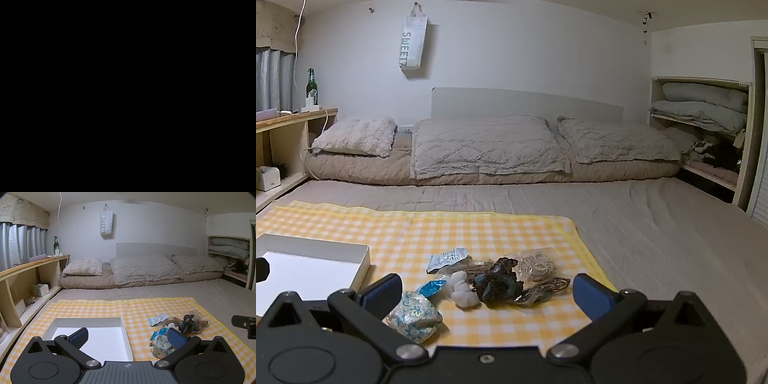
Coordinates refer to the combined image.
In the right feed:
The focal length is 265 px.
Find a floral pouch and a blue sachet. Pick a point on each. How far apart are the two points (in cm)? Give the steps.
Floral pouch: pixel (412, 318), depth ≈ 35.8 cm
Blue sachet: pixel (446, 258), depth ≈ 54.6 cm
Offset across the image ≈ 6.3 cm
Depth offset = 54.6 - 35.8 = 18.8 cm
Distance = √(offset across the image² + depth offset²) = √(6.3² + 18.8²) = 19.8 cm
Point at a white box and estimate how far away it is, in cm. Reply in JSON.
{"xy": [306, 269], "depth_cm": 47.5}
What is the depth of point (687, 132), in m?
1.276
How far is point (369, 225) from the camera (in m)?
0.710
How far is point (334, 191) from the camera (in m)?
0.912
